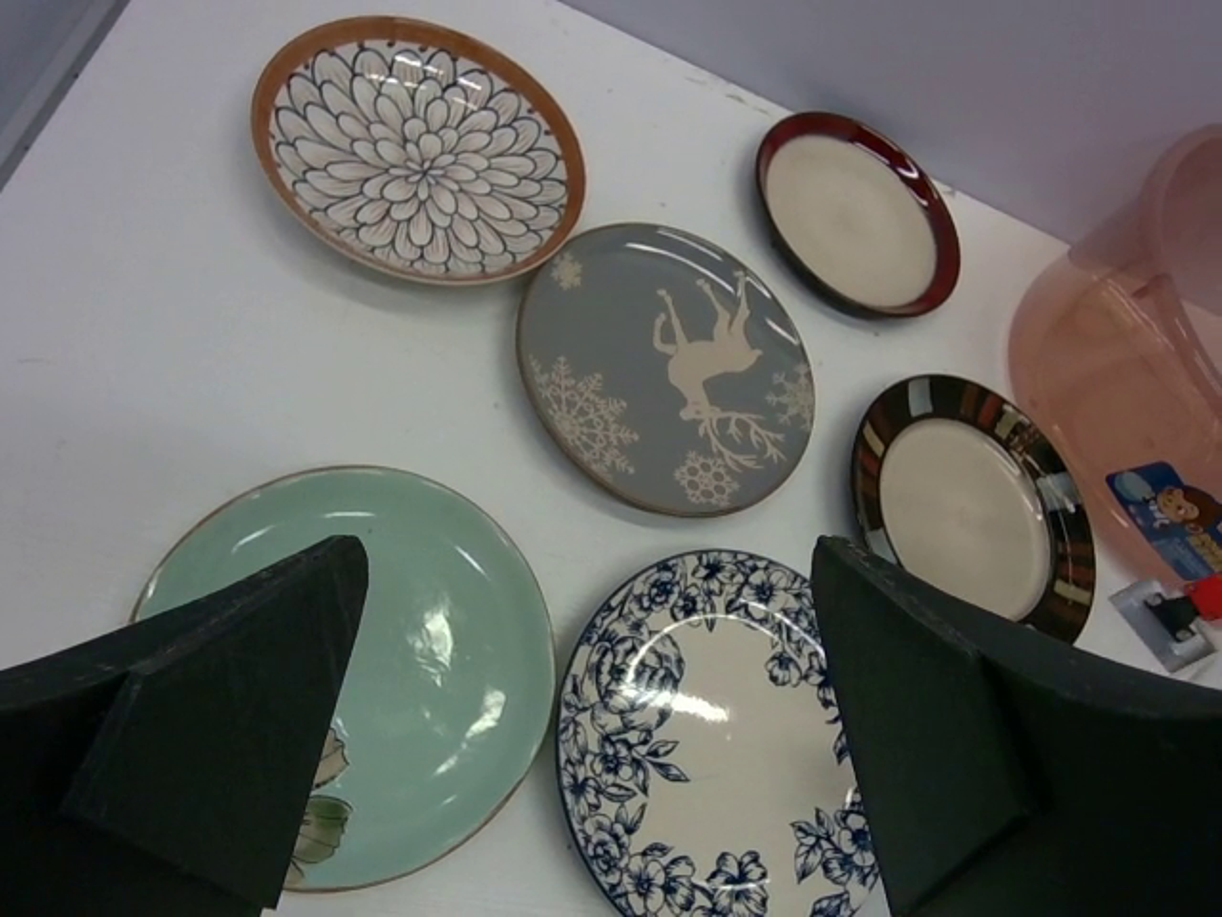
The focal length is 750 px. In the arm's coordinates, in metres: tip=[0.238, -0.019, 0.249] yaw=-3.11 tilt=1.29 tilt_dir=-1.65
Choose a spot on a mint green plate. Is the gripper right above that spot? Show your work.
Mint green plate: pixel (443, 711)
Where the gripper would land: (425, 681)
Offset right in the image ≈ 0.010 m
Offset up in the image ≈ -0.014 m
Image right, in the arm's axes = (cos(yaw), sin(yaw)) = (cos(-3.11), sin(-3.11)) = (-1.000, -0.032)
Image up, in the arm's axes = (-sin(yaw), cos(yaw)) = (0.032, -1.000)
Move = offset right · image right + offset up · image up = 0.010 · (-1.000, -0.032) + (-0.014) · (0.032, -1.000) = (-0.010, 0.014) m
New position = tip + move = (0.238, -0.019) + (-0.010, 0.014) = (0.228, -0.005) m
Distance to move = √((-0.010)² + 0.014²) = 0.017 m
Lined up (within 0.02 m)? 0.017 < 0.02, so yes
